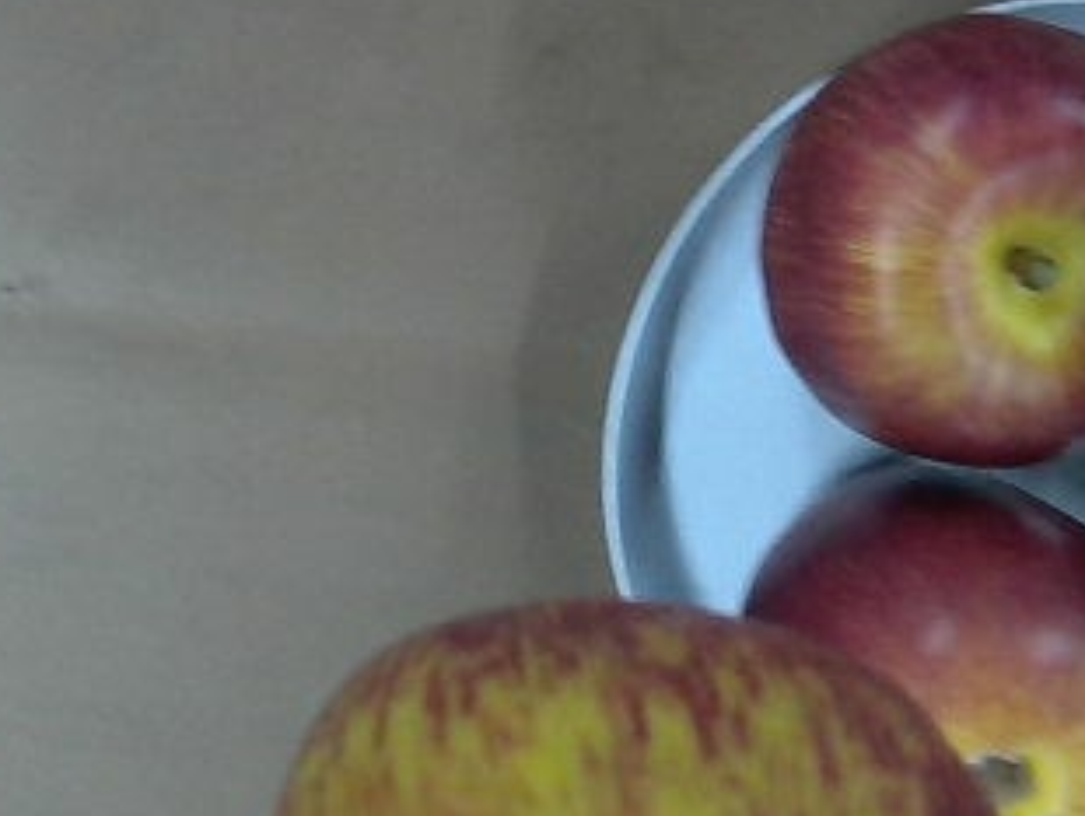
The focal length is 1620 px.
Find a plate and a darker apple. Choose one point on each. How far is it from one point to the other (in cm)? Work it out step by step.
Plate: at (726, 446), depth ≈ 32.8 cm
Darker apple: at (988, 243), depth ≈ 25.7 cm
Gap across the image ≈ 5.2 cm
Depth gap = 32.8 - 25.7 = 7.1 cm
Total distance = √(gap across the image² + depth gap²) = √(5.2² + 7.1²) = 8.8 cm
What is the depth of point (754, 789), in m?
0.11
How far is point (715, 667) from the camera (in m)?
0.12
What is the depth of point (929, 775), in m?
0.12
